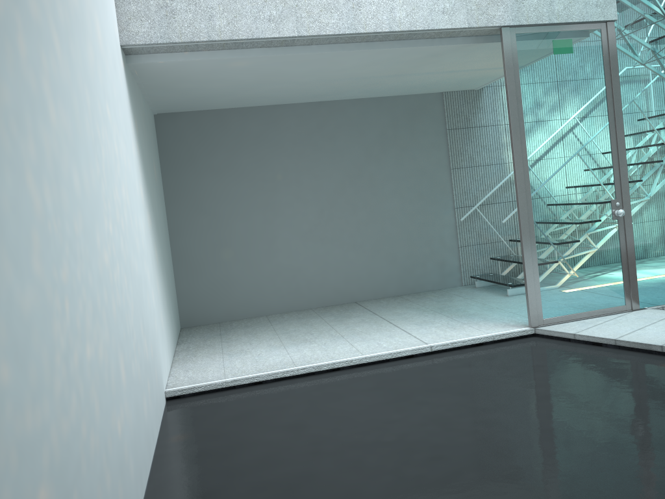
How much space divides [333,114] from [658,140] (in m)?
2.82

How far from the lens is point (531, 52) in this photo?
3907mm

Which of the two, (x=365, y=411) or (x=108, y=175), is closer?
(x=108, y=175)

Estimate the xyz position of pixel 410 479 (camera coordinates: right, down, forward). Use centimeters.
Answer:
(29, 94, 216)

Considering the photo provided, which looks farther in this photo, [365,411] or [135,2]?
[135,2]

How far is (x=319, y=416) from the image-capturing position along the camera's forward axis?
9.53 feet

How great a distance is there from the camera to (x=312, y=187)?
5619 millimetres

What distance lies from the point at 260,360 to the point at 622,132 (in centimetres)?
298

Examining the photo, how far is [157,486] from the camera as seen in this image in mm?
2339

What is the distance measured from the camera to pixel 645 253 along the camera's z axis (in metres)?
4.12

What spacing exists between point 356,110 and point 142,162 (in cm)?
253

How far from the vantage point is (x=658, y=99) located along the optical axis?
162 inches

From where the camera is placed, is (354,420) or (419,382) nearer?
(354,420)

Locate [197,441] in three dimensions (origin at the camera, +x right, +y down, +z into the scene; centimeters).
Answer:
(-65, 102, 276)

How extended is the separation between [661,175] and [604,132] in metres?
0.55

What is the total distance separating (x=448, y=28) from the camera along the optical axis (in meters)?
3.75

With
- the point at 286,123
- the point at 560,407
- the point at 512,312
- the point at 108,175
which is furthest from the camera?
the point at 286,123

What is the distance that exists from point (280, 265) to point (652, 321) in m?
3.18

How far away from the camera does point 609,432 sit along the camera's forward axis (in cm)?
236

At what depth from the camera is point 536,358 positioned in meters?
3.44

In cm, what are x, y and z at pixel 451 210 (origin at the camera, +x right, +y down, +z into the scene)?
(122, -19, 593)

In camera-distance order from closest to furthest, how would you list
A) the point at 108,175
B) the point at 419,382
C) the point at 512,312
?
the point at 108,175 → the point at 419,382 → the point at 512,312

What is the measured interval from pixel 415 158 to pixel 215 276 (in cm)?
230
